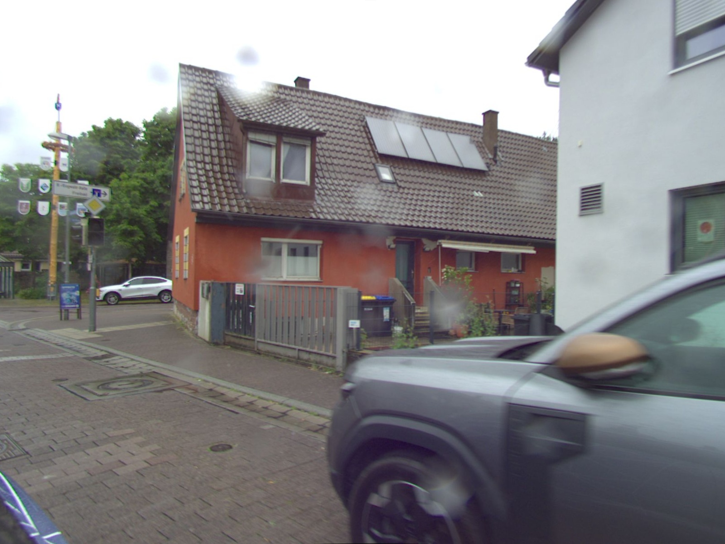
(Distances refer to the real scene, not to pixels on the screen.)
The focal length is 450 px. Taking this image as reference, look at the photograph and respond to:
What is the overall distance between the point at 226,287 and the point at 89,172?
37584mm

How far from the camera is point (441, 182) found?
16.0 metres

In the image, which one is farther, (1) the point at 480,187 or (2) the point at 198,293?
(1) the point at 480,187

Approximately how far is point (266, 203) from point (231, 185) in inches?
46.6

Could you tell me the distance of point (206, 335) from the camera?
33.3 ft

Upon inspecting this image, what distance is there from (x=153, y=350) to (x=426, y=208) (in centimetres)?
874

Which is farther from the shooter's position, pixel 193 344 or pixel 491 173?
pixel 491 173

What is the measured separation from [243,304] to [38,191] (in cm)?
2996

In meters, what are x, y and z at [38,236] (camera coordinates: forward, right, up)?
(30.44, -21.44, 2.27)

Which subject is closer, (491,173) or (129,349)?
(129,349)

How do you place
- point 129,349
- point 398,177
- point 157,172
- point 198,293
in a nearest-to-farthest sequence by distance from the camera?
point 129,349 → point 198,293 → point 398,177 → point 157,172

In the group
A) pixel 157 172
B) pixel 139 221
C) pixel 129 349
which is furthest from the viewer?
pixel 157 172

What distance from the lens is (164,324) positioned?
14708mm

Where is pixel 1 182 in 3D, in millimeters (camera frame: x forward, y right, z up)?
(31874, -24947, 5995)

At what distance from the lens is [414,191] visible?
15007 millimetres

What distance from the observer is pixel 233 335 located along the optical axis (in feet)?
31.7

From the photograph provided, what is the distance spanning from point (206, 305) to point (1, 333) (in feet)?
26.7

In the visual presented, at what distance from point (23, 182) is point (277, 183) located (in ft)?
91.2

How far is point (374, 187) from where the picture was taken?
14252 mm

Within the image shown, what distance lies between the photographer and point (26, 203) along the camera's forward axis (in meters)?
31.0

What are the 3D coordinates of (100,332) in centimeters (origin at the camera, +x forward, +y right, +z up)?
(1340, -764, -170)

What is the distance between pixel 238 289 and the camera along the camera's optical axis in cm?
1144

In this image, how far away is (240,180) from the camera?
38.0 feet
